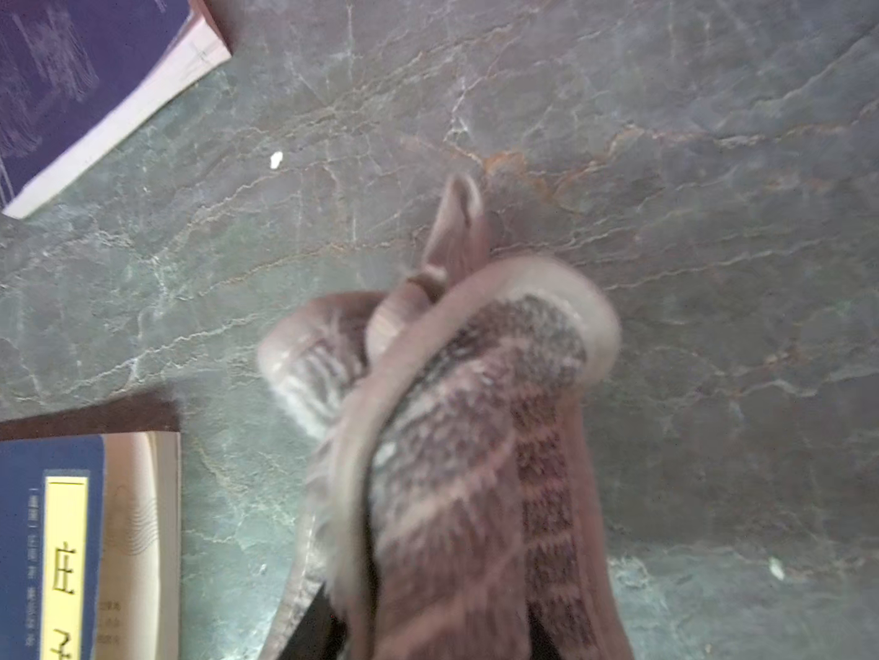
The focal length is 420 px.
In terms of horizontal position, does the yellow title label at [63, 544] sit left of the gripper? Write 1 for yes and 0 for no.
1
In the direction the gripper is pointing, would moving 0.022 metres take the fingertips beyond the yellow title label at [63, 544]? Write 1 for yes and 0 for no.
0
